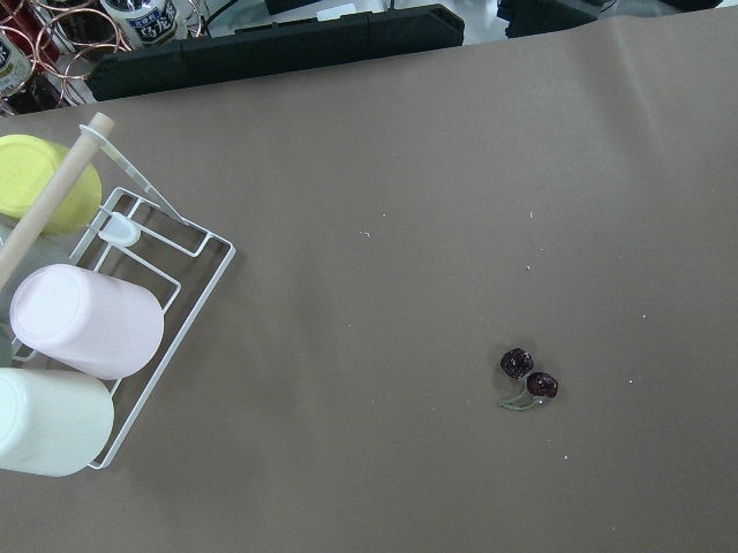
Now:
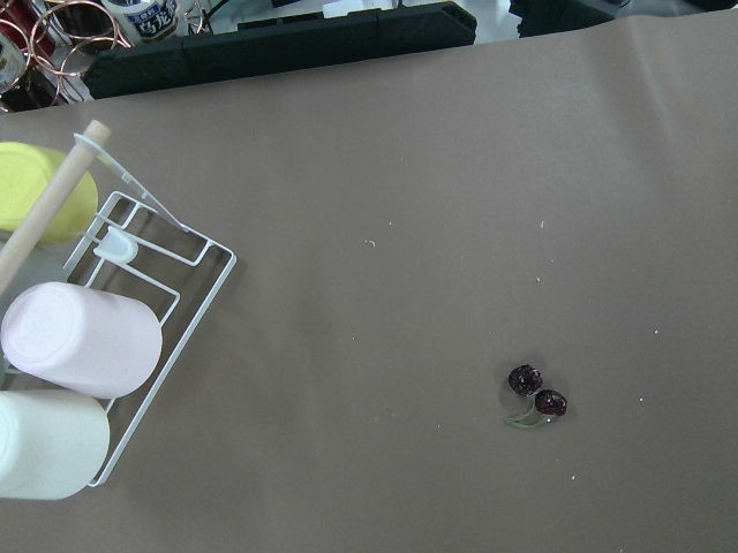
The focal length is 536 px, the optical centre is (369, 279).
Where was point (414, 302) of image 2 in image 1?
[408, 290]
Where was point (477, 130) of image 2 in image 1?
[467, 126]
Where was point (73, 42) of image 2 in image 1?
[76, 49]
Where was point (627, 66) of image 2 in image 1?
[610, 63]
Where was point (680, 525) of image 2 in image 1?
[671, 504]
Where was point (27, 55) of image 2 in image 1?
[32, 61]
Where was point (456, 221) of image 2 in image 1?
[447, 213]
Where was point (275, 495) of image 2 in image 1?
[274, 479]
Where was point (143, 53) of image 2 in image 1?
[144, 56]
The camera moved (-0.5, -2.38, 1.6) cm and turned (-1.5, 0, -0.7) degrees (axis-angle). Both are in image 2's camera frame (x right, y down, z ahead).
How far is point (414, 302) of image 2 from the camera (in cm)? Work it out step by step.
In image 1: (408, 290)
Lens distortion: small
Corrected for the turn = (408, 290) rotated by (1.5, 0, 0.7) degrees = (408, 276)
Parallax in y = 276 - 302 = -26 px
Pixels from centre = 276 - 279 = -3 px
Depth = (focal length * move down - pixels from centre * move ahead) / parallax = (536 * (-2.38) - (-3) * 1.6) / (-26) = (-1275.68 - (-4.8)) / (-26) = -1270.88 / (-26) = 48.9 cm
